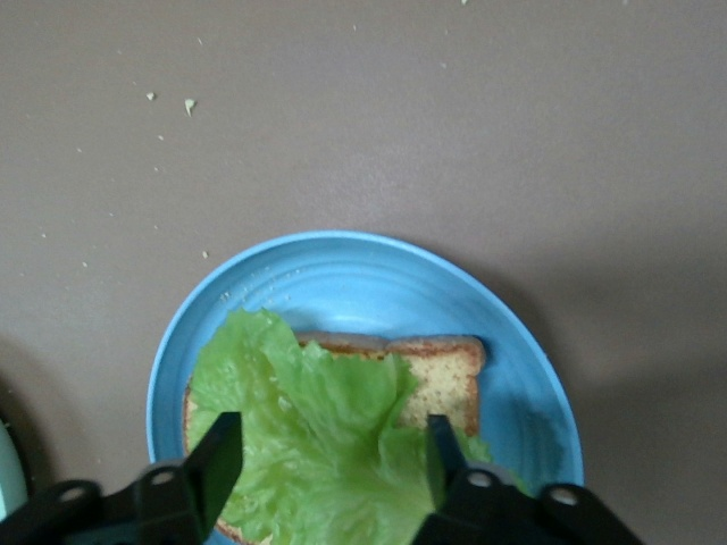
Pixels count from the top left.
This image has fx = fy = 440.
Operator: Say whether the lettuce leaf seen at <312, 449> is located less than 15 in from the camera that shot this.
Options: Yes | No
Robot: Yes
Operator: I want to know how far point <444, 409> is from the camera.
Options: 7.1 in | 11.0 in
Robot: 7.1 in
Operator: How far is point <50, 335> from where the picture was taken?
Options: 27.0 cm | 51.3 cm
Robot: 27.0 cm
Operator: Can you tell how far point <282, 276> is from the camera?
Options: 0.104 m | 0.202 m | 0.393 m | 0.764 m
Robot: 0.202 m
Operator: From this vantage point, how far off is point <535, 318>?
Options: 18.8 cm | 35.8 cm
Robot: 18.8 cm
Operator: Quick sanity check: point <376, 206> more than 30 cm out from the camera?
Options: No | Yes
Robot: No
